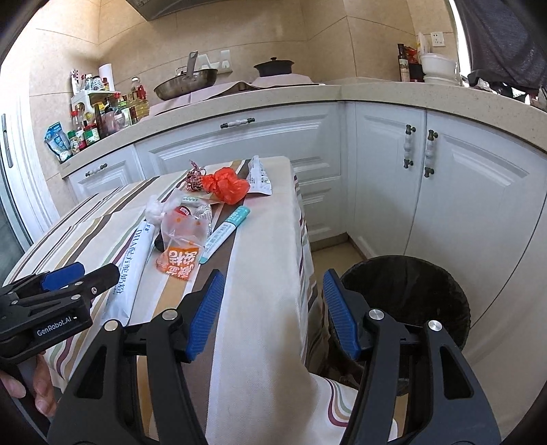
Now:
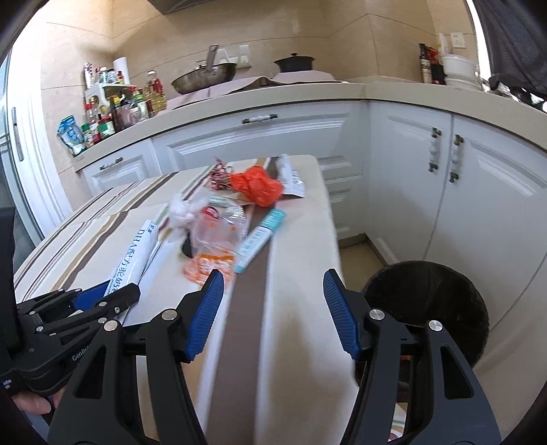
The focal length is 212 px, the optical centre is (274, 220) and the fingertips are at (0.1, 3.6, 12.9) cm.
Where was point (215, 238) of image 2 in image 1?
[182, 232]
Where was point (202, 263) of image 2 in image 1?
[171, 255]
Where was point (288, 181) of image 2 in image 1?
[255, 180]
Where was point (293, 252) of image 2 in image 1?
[255, 244]
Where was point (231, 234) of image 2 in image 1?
[197, 228]
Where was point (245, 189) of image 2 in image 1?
[214, 188]
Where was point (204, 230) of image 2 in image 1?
[172, 225]
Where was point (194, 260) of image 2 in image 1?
[164, 253]
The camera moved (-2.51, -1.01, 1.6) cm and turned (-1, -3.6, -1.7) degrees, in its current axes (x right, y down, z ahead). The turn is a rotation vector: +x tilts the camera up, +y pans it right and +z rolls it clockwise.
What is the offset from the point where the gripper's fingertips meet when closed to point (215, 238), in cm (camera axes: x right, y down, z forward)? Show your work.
In image 1: (182, 232)
Lens distortion: too large to triangulate
Depth by eye ≈ 17.7 cm
Right of the camera = (x - centre x) * depth / focal length = (215 - 274) * 17.7 / 212 = -4.9 cm
Down from the camera = (y - centre y) * depth / focal length = (238 - 220) * 17.7 / 212 = 1.5 cm
From the fingertips = (right, down, depth) - fingertips = (-4.9, 1.5, 17.7) - (0.1, 3.6, 12.9) = (-5.0, -2.1, 4.8) cm
Between the fingers? no
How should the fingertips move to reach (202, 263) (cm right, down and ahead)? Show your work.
In image 1: (171, 255)
Lens distortion: too large to triangulate
Depth by eye ≈ 17.7 cm
Right of the camera ≈ -6.4 cm
Down from the camera ≈ 3.8 cm
From the fingertips = (right, down, depth) - fingertips = (-6.4, 3.8, 17.7) - (0.1, 3.6, 12.9) = (-6.5, 0.2, 4.8) cm
Between the fingers? no
